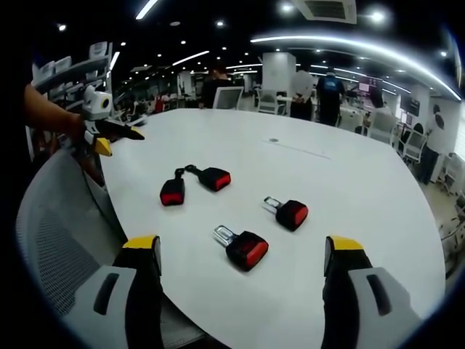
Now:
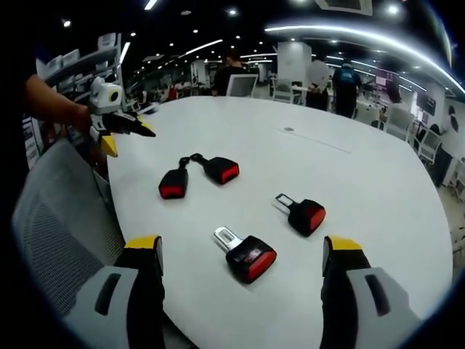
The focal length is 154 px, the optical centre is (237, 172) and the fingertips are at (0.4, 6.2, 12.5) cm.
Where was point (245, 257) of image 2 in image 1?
[242, 249]
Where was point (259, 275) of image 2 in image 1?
[255, 263]
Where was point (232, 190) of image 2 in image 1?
[225, 196]
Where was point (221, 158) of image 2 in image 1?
[213, 168]
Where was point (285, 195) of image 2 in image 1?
[272, 197]
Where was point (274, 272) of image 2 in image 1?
[267, 260]
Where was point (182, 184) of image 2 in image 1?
[180, 192]
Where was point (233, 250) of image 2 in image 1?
[231, 244]
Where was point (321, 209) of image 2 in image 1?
[304, 207]
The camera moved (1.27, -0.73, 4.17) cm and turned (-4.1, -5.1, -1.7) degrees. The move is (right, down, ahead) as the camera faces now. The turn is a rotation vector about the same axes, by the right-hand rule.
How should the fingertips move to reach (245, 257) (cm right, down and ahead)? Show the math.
Same point in image 1: (242, 249)
Lens distortion: too large to triangulate
Depth by eye: about 15.6 cm
Right of the camera: about 0.9 cm
Down from the camera: about 9.7 cm
From the fingertips = (right, down, depth) - fingertips = (0.9, 9.7, 15.6) - (0.4, 6.2, 12.5) = (0.5, 3.5, 3.1) cm
Between the fingers? no
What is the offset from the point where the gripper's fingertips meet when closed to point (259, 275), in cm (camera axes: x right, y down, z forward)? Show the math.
Same point in image 1: (255, 263)
Lens distortion: too large to triangulate
Depth by eye: about 15.0 cm
Right of the camera: about 2.5 cm
Down from the camera: about 12.1 cm
From the fingertips = (right, down, depth) - fingertips = (2.5, 12.1, 15.0) - (0.4, 6.2, 12.5) = (2.1, 5.9, 2.5) cm
Between the fingers? no
